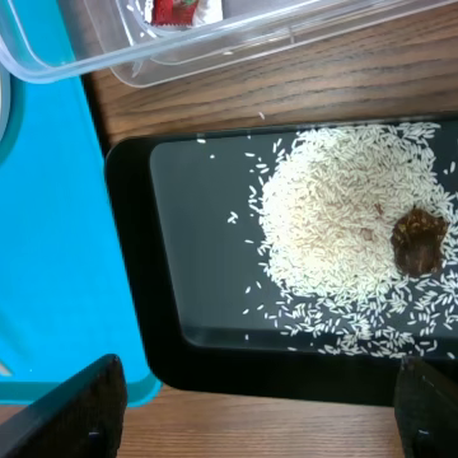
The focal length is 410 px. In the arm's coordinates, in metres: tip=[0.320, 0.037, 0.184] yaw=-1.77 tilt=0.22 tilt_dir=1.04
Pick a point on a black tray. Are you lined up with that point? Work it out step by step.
Black tray: at (178, 188)
Going straight down, the gripper lands at: (319, 182)
Error right in the picture: about -0.098 m
Error up in the picture: about -0.011 m
Picture right, in the arm's axes = (cos(yaw), sin(yaw)) = (cos(-1.77), sin(-1.77)) = (-0.198, -0.980)
Picture up, in the arm's axes = (-sin(yaw), cos(yaw)) = (0.980, -0.198)
Move = error right * picture right + error up * picture up = -0.098 * (-0.198, -0.980) + (-0.011) * (0.980, -0.198) = (0.009, 0.098) m
New position = tip + move = (0.320, 0.037) + (0.009, 0.098) = (0.329, 0.135) m
Distance to move = sqrt(0.009^2 + 0.098^2) = 0.098 m
Lined up (within 0.02 m)? 0.098 >= 0.02, so no
